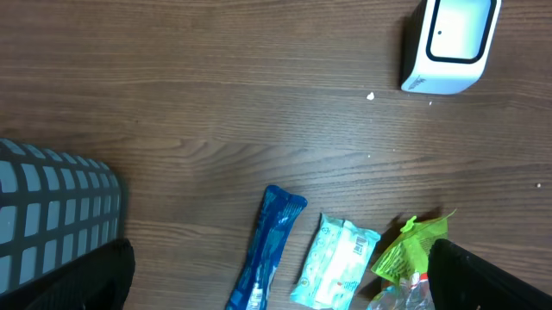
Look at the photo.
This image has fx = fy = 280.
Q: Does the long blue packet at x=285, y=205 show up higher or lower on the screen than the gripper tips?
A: Higher
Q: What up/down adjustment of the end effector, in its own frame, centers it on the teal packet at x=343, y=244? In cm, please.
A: Down: 19.9 cm
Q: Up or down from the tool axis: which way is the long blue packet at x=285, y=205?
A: Down
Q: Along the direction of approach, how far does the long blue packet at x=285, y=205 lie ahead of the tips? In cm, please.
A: 23.9 cm
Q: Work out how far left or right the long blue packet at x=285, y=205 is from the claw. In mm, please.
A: Right: 10 mm
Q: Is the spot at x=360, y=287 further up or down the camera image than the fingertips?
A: Down
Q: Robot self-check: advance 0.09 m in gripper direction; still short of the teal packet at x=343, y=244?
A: Yes
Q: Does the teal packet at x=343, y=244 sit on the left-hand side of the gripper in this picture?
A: No
